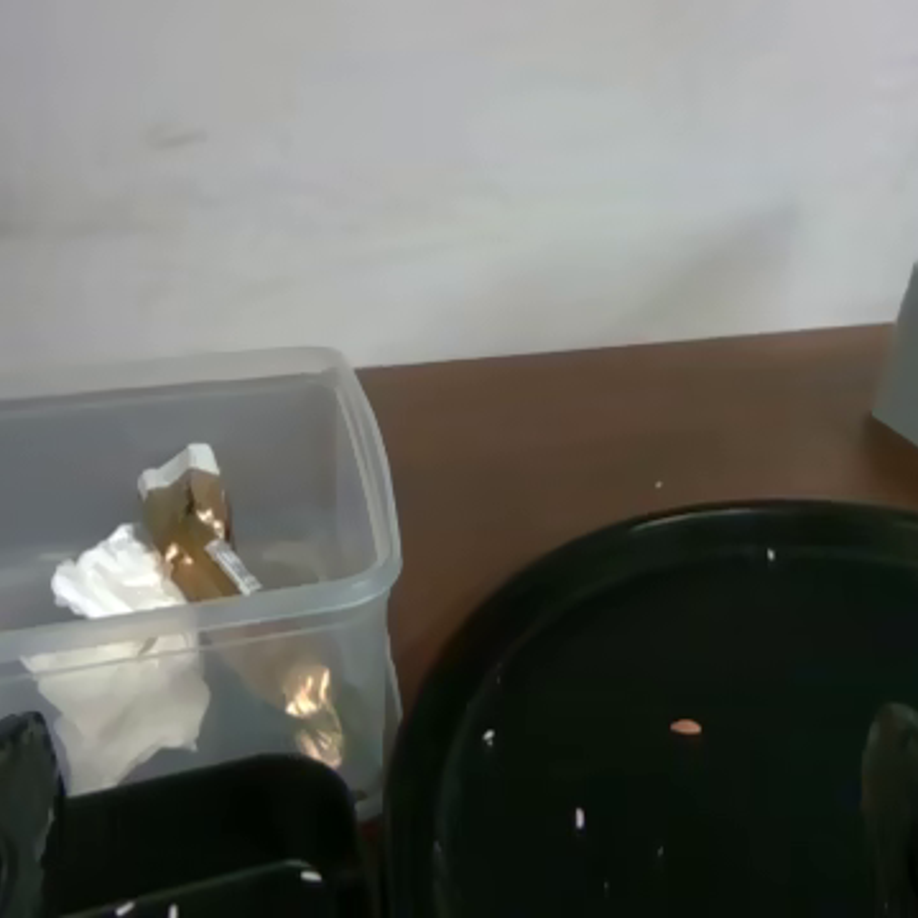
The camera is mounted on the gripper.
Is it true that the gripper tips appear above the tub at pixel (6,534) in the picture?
no
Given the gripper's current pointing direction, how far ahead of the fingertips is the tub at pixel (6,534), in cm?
26.3
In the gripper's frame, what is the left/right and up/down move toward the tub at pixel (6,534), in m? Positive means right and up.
[-0.217, -0.130]
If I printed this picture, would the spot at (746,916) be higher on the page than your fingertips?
no
